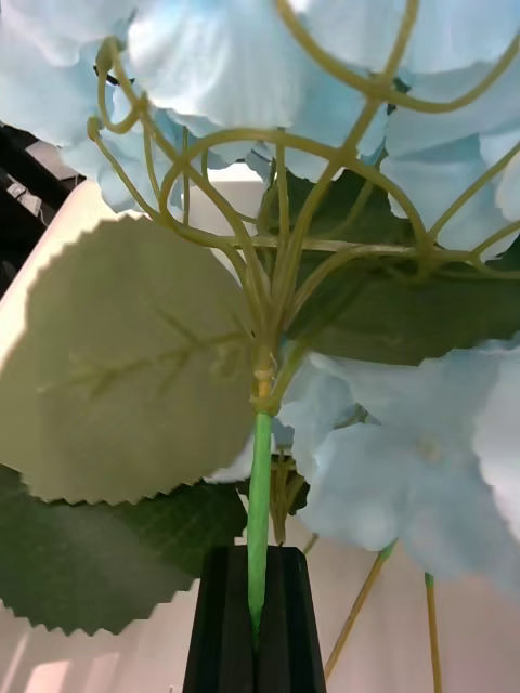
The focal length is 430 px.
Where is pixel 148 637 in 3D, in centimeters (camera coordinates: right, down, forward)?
(-5.4, 14.5, 21.0)

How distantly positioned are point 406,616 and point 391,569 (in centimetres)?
2.1

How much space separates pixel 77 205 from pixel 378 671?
41.3cm

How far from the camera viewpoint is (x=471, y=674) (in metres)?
0.19

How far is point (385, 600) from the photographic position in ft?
0.68

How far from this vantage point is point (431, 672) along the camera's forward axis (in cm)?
18.9

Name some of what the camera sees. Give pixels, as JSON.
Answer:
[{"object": "large toothed green leaf", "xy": [131, 357]}]

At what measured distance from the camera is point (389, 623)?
20.1cm

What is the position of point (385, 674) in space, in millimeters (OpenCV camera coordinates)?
(58, 150, 191)

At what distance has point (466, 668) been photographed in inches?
7.44

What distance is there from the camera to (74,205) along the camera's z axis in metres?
0.40

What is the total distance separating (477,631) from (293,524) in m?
0.10

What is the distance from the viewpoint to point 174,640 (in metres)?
0.21

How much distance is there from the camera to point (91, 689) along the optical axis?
0.20 m
